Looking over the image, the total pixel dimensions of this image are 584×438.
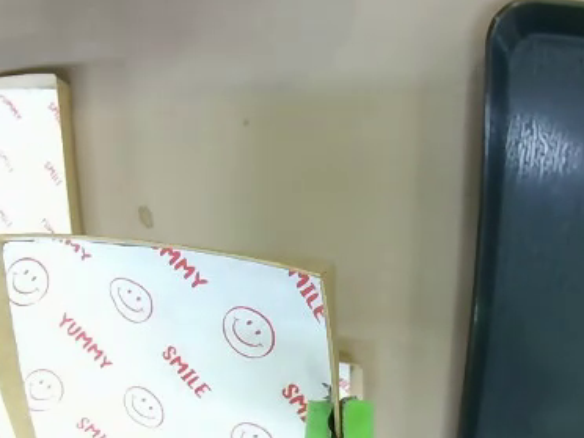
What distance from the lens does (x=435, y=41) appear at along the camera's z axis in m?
0.330

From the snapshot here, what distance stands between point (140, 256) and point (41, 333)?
0.146 feet

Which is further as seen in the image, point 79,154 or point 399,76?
point 79,154

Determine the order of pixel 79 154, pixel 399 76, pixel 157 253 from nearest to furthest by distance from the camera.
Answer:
1. pixel 157 253
2. pixel 399 76
3. pixel 79 154

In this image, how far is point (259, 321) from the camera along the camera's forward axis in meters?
0.134

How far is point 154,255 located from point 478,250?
0.803 feet

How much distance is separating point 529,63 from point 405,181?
0.357 ft

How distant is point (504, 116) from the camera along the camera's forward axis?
1.082 ft

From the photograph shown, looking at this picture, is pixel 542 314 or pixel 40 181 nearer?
pixel 542 314

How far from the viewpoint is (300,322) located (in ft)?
0.437

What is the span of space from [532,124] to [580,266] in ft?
0.330

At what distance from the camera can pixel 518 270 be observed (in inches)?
13.91

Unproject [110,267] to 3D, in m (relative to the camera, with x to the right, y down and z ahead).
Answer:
(-0.049, 0.012, 0.148)

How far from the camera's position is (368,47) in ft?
1.109

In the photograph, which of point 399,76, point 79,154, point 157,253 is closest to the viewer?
point 157,253

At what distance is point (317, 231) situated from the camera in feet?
1.222

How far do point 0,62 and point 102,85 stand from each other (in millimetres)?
92

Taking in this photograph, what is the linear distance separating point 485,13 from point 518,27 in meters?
0.023

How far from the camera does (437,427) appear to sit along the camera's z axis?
397 mm

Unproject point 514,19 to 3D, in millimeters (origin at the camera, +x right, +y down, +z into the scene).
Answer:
(126, -119, 301)

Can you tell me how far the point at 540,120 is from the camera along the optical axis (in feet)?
1.077

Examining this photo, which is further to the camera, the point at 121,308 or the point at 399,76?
the point at 399,76

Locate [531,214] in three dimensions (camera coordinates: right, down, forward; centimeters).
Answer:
(15.3, -0.5, 34.3)
